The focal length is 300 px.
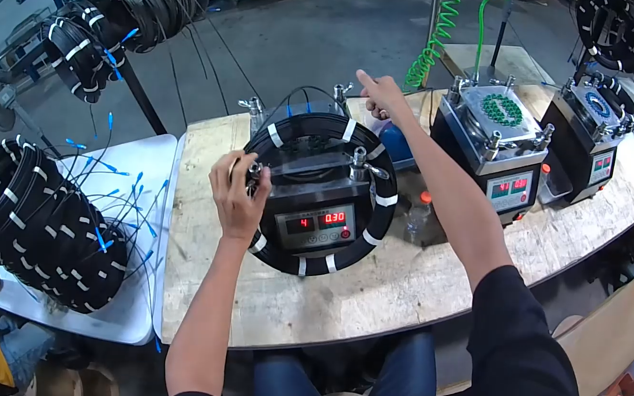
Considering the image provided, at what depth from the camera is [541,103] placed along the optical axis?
2.932 feet

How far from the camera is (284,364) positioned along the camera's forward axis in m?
0.647

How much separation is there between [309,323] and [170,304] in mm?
345

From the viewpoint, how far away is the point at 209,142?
2.951 feet

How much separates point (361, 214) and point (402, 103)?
0.248 m

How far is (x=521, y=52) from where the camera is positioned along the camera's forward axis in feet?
7.118

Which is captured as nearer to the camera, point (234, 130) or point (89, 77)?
point (89, 77)

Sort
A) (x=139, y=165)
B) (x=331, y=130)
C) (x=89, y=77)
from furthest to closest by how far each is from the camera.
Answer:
(x=139, y=165) > (x=89, y=77) > (x=331, y=130)

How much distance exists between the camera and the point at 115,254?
647 millimetres

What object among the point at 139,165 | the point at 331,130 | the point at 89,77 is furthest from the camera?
the point at 139,165

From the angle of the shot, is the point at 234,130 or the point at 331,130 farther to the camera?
the point at 234,130

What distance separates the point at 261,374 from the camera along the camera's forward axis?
62.5 cm

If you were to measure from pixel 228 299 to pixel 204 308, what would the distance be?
0.047m

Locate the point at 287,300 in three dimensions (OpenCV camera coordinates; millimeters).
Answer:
(-65, 238, 646)

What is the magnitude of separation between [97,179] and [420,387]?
3.956ft

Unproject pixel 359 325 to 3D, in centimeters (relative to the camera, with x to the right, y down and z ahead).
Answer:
(9.7, 28.4, 60.7)

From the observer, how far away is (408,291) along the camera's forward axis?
2.092 ft

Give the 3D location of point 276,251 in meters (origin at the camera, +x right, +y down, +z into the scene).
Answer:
(-0.079, 0.108, 0.579)

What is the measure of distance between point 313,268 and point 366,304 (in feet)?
0.556

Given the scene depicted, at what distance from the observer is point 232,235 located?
1.558 ft

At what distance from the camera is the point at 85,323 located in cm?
61.4

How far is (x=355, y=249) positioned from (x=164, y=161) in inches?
28.41
